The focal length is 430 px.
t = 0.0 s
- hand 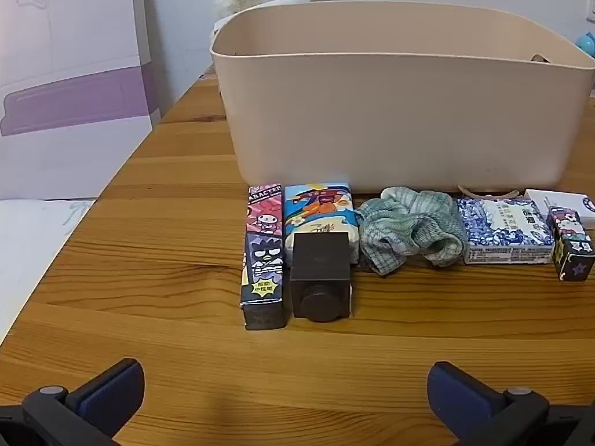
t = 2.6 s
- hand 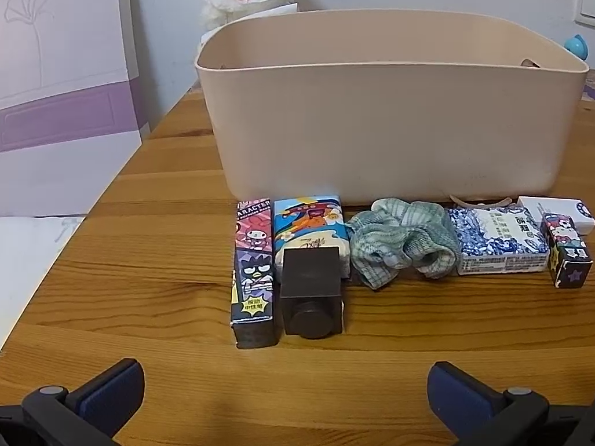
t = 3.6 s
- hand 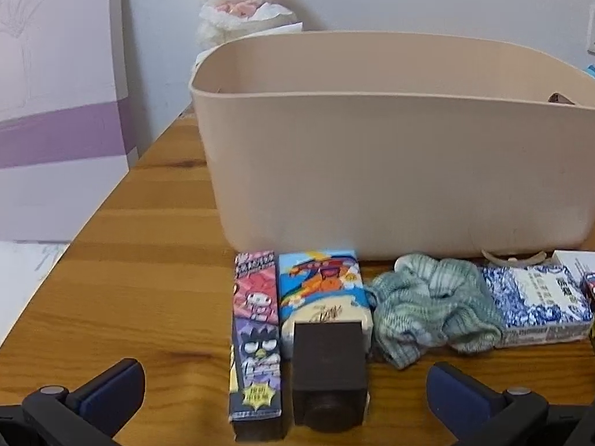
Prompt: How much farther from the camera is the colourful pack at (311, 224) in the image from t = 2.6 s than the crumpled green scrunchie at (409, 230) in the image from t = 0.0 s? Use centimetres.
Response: 5.2

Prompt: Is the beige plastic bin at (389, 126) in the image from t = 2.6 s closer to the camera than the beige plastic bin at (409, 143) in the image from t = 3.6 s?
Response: No.

